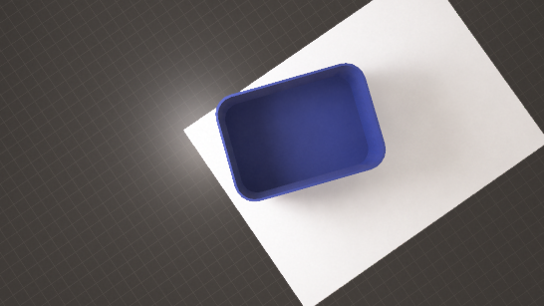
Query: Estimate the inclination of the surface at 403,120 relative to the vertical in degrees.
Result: about 90 degrees
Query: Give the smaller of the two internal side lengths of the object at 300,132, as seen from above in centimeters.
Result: about 22.0 cm
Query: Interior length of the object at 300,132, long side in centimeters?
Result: about 31.5 cm
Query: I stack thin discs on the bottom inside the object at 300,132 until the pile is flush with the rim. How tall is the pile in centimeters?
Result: about 13.9 cm
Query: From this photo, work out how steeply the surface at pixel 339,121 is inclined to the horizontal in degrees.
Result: about 0 degrees
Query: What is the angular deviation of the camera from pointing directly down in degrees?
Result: about 1 degree
